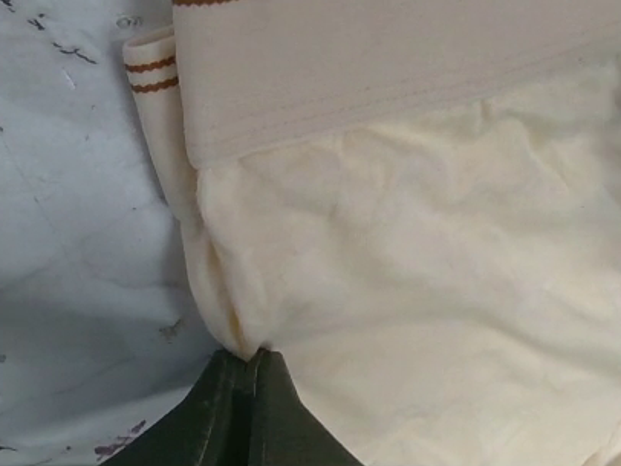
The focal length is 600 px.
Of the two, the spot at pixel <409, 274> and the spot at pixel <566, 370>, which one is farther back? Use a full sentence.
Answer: Of the two, the spot at pixel <409, 274> and the spot at pixel <566, 370>, the farther is the spot at pixel <566, 370>.
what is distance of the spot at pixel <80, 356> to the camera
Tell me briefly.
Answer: The depth of the spot at pixel <80, 356> is 12.8 cm.
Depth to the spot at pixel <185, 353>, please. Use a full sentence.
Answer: Along the camera's viewing axis, the spot at pixel <185, 353> is 14.1 cm out.
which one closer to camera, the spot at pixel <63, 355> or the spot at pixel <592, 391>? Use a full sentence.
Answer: When the spot at pixel <63, 355> and the spot at pixel <592, 391> are compared by distance to the camera, the closer is the spot at pixel <63, 355>.
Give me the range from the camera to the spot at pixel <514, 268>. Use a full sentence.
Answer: The spot at pixel <514, 268> appears at a camera distance of 18.1 cm.
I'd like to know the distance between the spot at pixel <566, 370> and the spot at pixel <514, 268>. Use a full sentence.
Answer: The distance separating the spot at pixel <566, 370> and the spot at pixel <514, 268> is roughly 6.6 cm.
